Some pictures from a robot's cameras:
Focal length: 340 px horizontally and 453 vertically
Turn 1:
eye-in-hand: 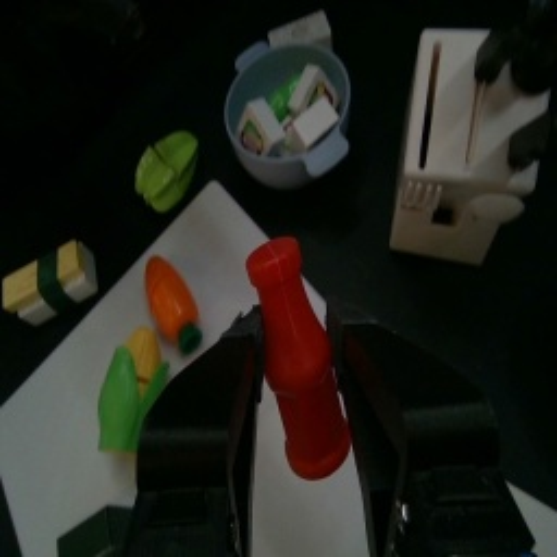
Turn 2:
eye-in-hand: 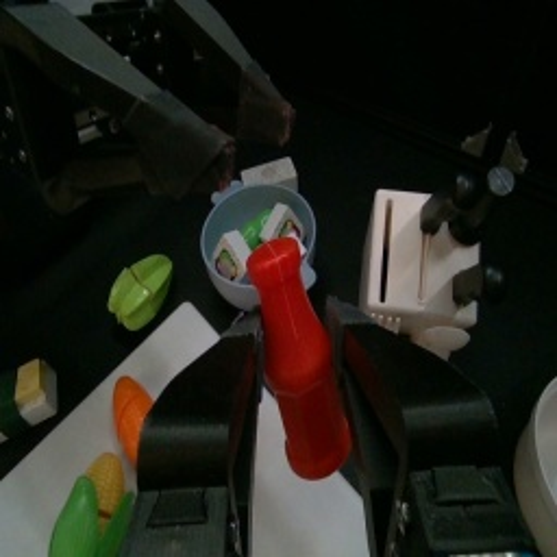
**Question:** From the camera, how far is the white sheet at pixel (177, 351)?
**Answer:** Approximately 0.343 m.

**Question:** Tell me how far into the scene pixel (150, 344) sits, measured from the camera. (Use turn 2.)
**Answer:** Approximately 0.351 m.

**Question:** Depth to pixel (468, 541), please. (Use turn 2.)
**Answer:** Approximately 0.063 m.

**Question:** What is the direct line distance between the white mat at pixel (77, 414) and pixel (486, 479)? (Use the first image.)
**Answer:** Approximately 0.316 m.

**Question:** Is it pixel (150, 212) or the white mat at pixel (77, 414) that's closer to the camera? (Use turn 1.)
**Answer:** The white mat at pixel (77, 414).

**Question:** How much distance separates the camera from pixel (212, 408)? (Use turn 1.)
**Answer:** Approximately 0.078 m.

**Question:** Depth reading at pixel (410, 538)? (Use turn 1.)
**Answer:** Approximately 0.073 m.

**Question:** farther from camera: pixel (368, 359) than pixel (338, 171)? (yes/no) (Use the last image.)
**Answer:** No.

